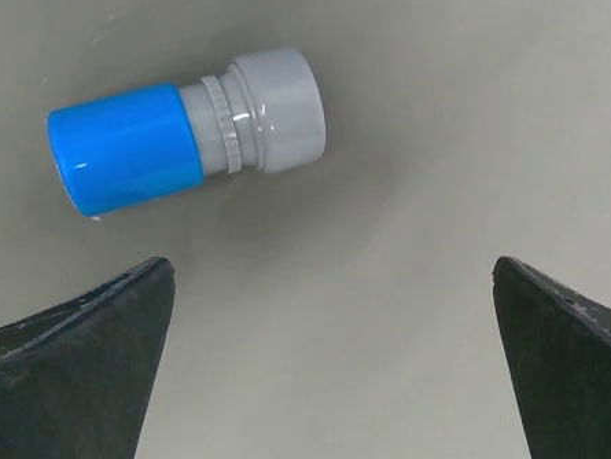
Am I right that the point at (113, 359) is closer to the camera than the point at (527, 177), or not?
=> yes
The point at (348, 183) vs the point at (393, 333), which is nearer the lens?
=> the point at (348, 183)
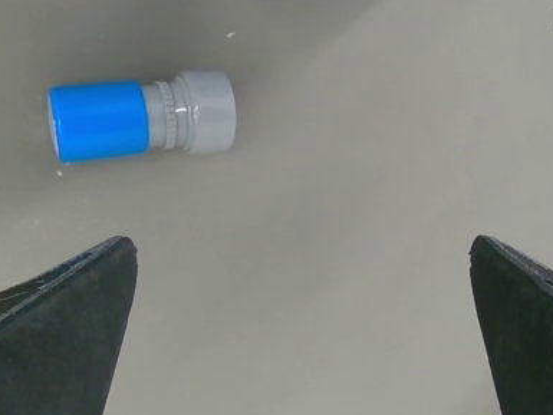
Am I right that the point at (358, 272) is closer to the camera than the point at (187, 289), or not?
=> no
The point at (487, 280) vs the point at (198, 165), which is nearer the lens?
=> the point at (487, 280)
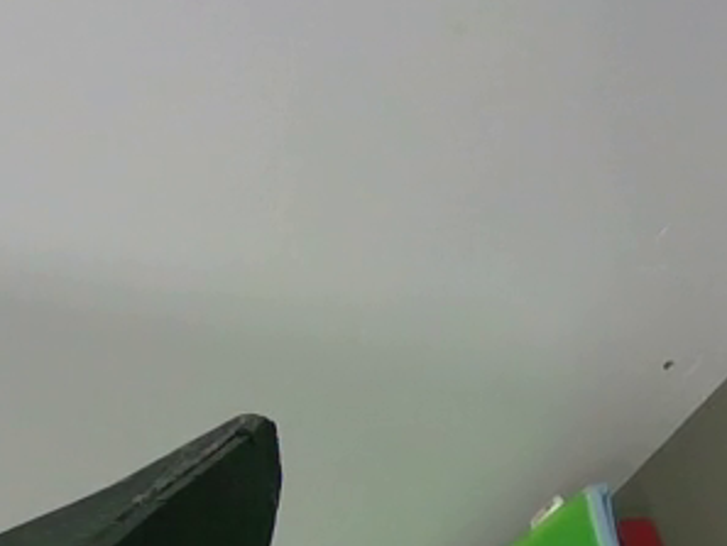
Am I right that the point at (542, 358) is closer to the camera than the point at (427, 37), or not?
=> no
